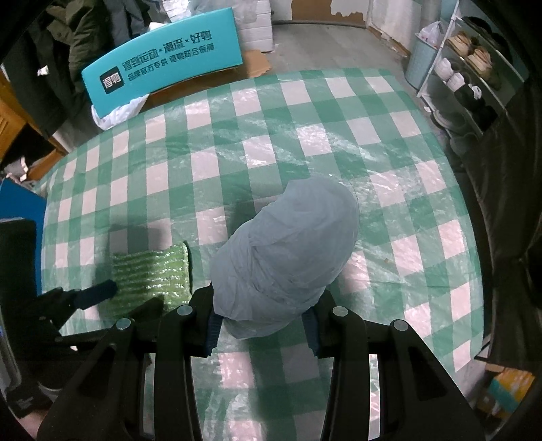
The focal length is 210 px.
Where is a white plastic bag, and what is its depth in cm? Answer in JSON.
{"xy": [275, 267], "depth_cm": 7.1}
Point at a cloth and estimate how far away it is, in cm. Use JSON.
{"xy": [192, 167], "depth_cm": 21.3}
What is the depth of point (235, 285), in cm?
8.1
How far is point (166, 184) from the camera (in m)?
0.21
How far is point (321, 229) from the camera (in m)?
0.07
